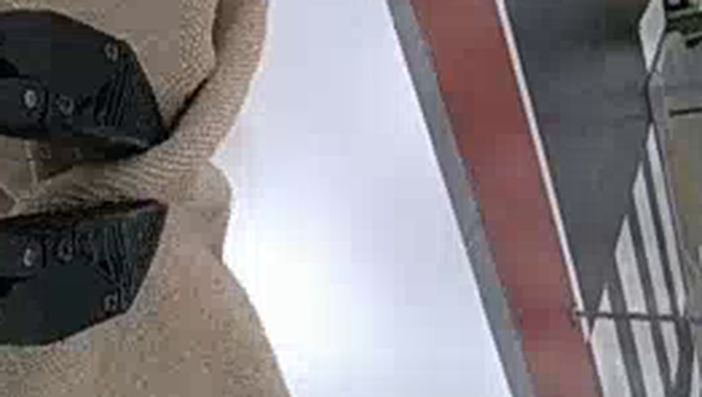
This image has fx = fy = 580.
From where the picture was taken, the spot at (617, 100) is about 489.2 cm away.
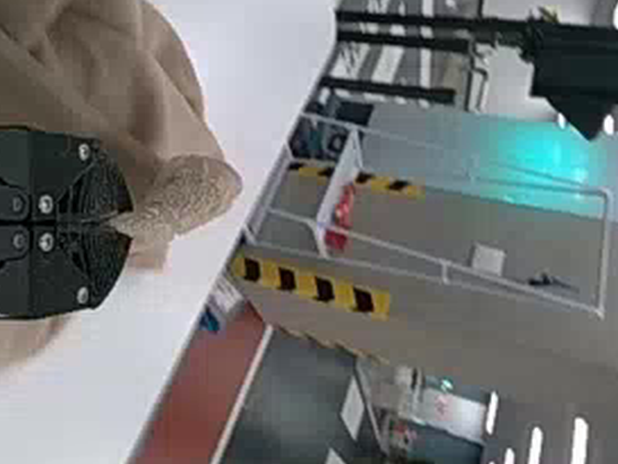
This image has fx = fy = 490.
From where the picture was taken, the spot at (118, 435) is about 49.9 cm away.
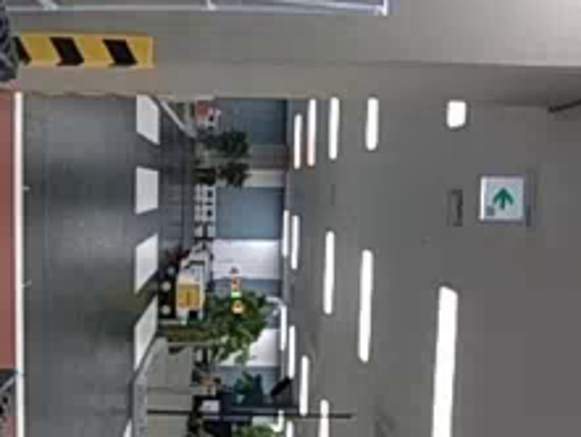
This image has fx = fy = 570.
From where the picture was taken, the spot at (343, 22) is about 203.4 cm away.
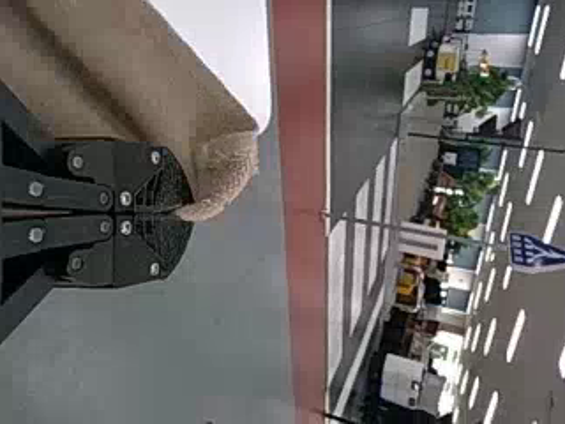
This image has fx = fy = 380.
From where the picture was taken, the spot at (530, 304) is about 647.4 cm away.
